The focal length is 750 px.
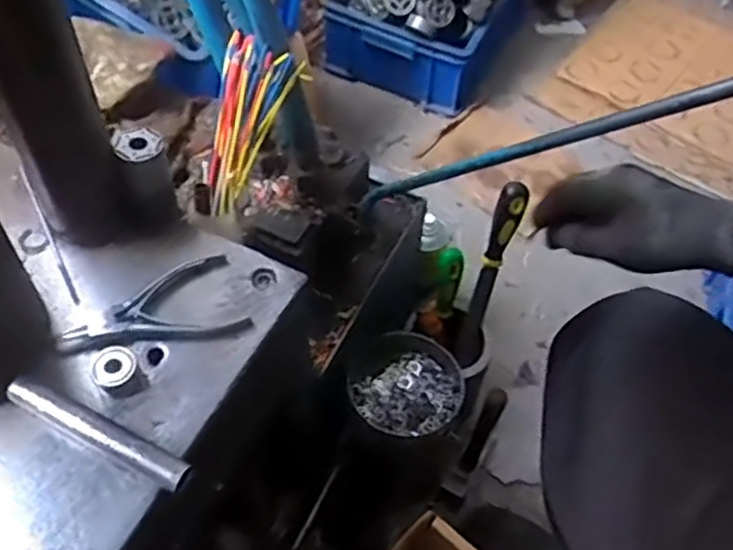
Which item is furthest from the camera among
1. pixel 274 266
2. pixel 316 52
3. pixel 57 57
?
pixel 316 52

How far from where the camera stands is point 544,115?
141.6 cm

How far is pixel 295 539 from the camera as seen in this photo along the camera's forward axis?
2.895 ft

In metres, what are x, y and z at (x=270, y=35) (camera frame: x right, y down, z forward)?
(-0.079, -0.196, 0.616)

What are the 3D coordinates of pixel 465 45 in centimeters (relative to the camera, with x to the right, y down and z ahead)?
(17.0, -39.3, 127.8)

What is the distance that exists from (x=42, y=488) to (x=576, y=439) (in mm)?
372

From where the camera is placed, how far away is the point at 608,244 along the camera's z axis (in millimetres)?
578

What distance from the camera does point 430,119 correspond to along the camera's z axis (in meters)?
1.39

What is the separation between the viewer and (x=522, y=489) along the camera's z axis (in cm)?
95.3

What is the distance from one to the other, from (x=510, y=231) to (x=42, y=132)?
0.50 m

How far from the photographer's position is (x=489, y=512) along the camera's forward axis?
2.893ft

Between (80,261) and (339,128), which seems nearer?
(80,261)

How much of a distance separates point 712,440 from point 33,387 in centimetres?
46.0

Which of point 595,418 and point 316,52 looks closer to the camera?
point 595,418

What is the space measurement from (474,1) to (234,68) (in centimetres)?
75.0

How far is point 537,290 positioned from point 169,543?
0.66 meters

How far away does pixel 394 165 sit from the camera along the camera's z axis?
4.194 ft

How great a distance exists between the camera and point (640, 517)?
0.52 meters

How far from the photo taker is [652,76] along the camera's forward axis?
150.5 cm

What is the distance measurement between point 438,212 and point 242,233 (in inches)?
24.91

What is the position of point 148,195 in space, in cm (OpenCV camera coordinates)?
(-17.5, -6.4, 60.5)

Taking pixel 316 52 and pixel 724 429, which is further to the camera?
pixel 316 52

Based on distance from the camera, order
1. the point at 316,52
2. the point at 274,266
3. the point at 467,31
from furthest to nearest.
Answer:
the point at 316,52
the point at 467,31
the point at 274,266
